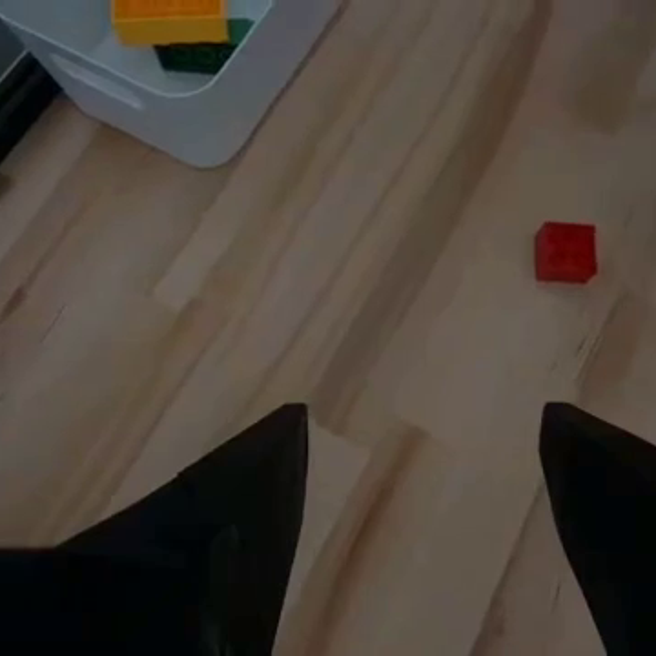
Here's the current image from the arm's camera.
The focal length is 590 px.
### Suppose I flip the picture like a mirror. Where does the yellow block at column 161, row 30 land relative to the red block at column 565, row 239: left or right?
right

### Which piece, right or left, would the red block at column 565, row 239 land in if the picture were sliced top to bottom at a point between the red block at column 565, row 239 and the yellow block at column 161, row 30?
right

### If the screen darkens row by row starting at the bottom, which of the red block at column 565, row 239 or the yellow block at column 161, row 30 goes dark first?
the red block

